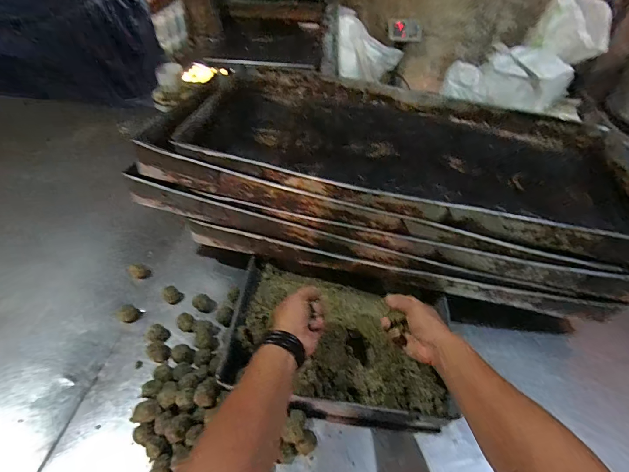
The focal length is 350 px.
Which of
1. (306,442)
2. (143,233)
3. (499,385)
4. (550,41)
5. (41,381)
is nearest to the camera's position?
(499,385)

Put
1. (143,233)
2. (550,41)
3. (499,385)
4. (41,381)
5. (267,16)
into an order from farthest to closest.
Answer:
(267,16), (550,41), (143,233), (41,381), (499,385)

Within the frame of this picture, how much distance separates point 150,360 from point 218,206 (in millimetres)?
283

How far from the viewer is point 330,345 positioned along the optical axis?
22.66 inches

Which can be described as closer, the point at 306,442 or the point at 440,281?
the point at 306,442

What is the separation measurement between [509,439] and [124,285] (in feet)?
2.257

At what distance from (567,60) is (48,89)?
2.971m

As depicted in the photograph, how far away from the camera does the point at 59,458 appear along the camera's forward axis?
48.2 cm

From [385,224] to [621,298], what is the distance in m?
0.410

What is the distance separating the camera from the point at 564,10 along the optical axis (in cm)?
185.8

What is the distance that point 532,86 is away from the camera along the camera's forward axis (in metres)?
2.030

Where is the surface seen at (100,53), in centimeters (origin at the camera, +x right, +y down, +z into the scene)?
(-132.0, -112.6, 212.9)

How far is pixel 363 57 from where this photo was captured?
212.4 cm

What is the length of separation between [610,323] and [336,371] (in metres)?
0.519

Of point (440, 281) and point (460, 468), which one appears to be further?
point (440, 281)

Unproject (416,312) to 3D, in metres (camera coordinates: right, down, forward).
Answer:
(0.150, 0.113, 0.507)

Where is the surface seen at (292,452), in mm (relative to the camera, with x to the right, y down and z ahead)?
(-32, 313, 499)

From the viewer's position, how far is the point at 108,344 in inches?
23.81

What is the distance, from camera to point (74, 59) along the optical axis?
1.973 m

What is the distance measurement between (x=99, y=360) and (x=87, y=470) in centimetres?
16.5

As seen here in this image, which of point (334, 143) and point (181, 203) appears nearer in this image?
point (181, 203)

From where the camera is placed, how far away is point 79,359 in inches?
22.84

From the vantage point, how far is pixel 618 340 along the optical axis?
0.632m
